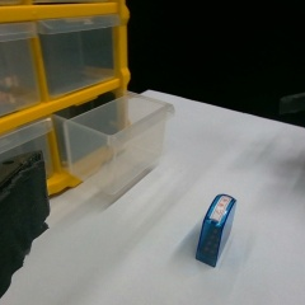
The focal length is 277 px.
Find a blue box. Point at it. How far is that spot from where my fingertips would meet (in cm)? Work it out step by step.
Where the fingertips would meet: pixel (181, 170), depth ≈ 11.4 cm
Blue box: pixel (216, 229), depth ≈ 24.9 cm
Forward = object depth - fingertip depth = 24.9 - 11.4 = 13.5 cm
Right of the fingertips ≈ 4.4 cm
Down from the fingertips ≈ 6.2 cm
Total distance = sqrt(forward^2 + right^2 + down^2) = sqrt(13.5^2 + 4.4^2 + 6.2^2) = 15.5 cm
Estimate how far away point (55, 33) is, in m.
0.287
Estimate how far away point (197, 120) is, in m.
0.566
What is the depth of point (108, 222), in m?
0.318
